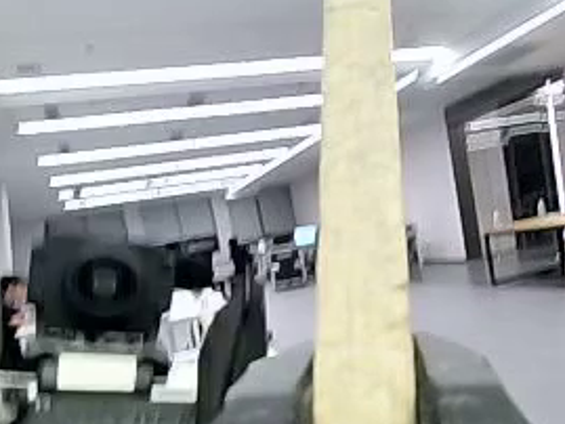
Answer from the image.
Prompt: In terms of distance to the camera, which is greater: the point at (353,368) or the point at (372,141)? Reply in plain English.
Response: Comparing the point at (372,141) and the point at (353,368), the more distant object is the point at (372,141).

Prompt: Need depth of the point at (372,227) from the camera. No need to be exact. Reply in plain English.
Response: The camera sees the point at (372,227) at a depth of 9 cm.

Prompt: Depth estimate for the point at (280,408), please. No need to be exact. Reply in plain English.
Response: From where the picture was taken, the point at (280,408) is about 8 cm away.

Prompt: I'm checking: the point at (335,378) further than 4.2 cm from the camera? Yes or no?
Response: Yes

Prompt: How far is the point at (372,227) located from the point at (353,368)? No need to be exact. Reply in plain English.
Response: Taking depth into account, the point at (372,227) and the point at (353,368) are 2 cm apart.

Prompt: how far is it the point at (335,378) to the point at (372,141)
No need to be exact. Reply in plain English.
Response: distance from the point at (335,378) to the point at (372,141) is roughly 4 cm

